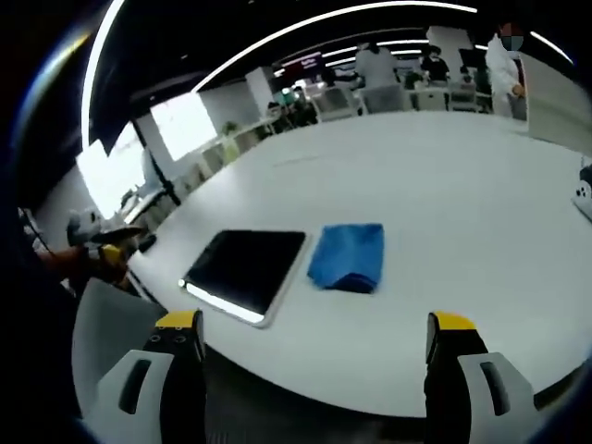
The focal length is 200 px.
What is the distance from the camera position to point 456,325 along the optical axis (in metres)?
0.070

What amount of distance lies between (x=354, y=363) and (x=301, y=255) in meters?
0.165

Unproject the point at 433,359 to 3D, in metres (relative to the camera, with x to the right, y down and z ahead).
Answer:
(0.067, 0.070, 0.068)

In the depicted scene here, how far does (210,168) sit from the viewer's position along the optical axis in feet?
13.957

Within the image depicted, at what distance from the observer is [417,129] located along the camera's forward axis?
567 mm

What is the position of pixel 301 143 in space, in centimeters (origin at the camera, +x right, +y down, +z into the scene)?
(-1.9, -36.4, 80.9)

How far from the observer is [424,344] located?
0.439 feet

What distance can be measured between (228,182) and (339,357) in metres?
0.721

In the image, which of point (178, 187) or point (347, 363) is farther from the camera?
point (178, 187)

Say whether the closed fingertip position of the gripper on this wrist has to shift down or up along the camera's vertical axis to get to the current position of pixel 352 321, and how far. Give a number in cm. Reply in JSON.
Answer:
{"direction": "down", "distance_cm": 4.4}

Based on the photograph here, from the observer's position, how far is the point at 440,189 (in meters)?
0.290

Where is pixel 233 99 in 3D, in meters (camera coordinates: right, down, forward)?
(-2.400, -4.233, 5.190)

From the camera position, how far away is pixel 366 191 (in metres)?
0.358

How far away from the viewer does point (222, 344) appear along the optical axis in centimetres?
19.9

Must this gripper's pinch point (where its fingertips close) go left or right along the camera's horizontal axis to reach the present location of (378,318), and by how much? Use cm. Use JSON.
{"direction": "right", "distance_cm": 6.4}

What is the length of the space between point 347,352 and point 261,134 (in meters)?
4.999

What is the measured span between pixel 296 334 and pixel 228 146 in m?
4.380

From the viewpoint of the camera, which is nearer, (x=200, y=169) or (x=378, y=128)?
(x=378, y=128)

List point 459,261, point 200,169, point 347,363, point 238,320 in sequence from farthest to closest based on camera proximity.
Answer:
point 200,169 > point 238,320 > point 459,261 > point 347,363

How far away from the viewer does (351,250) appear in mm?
227

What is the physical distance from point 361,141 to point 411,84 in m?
2.890

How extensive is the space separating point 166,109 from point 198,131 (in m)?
1.221

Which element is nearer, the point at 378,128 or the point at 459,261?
the point at 459,261

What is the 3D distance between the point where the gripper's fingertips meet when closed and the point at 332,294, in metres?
0.094

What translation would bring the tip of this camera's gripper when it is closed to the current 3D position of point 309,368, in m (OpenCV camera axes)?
(-0.007, 0.085, 0.027)

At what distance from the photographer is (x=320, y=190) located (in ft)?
1.372

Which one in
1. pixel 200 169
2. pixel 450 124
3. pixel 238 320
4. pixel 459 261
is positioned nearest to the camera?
pixel 459 261
